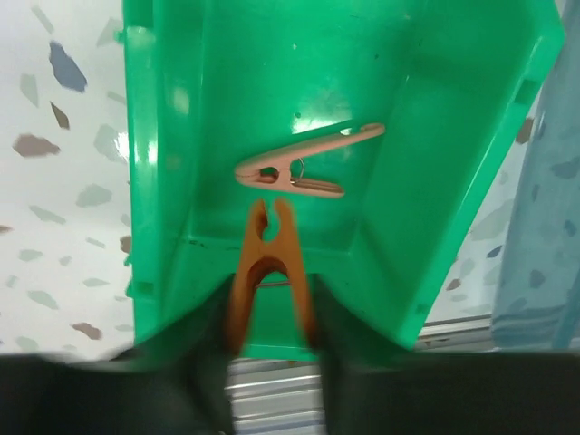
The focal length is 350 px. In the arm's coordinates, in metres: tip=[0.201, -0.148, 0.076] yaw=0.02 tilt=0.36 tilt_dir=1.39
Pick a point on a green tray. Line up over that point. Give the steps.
Green tray: at (234, 81)
Spot straight below the gripper: (272, 212)
Gap right in the picture ≈ -0.017 m
Gap up in the picture ≈ 0.071 m
Picture right, in the arm's axes = (cos(yaw), sin(yaw)) = (cos(0.02), sin(0.02)) = (1.000, 0.020)
Picture up, in the arm's axes = (-sin(yaw), cos(yaw)) = (-0.020, 1.000)
Move = gap right × picture right + gap up × picture up = -0.017 × (1.000, 0.020) + 0.071 × (-0.020, 1.000) = (-0.018, 0.071) m
New position = tip + move = (0.201, -0.148) + (-0.018, 0.071) = (0.183, -0.077) m
Distance to move = √((-0.018)² + 0.071²) = 0.073 m
Lined up already (within 0.02 m)? 0.073 ≥ 0.02, so no
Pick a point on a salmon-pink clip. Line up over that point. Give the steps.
Salmon-pink clip: at (250, 176)
Spot straight below the gripper: (272, 212)
Gap right in the picture ≈ -0.010 m
Gap up in the picture ≈ 0.026 m
Picture right, in the arm's axes = (cos(yaw), sin(yaw)) = (cos(0.02), sin(0.02)) = (1.000, 0.020)
Picture up, in the arm's axes = (-sin(yaw), cos(yaw)) = (-0.020, 1.000)
Move = gap right × picture right + gap up × picture up = -0.010 × (1.000, 0.020) + 0.026 × (-0.020, 1.000) = (-0.011, 0.026) m
New position = tip + move = (0.201, -0.148) + (-0.011, 0.026) = (0.190, -0.122) m
Distance to move = √((-0.011)² + 0.026²) = 0.028 m
Lined up already (within 0.02 m)? 0.028 ≥ 0.02, so no
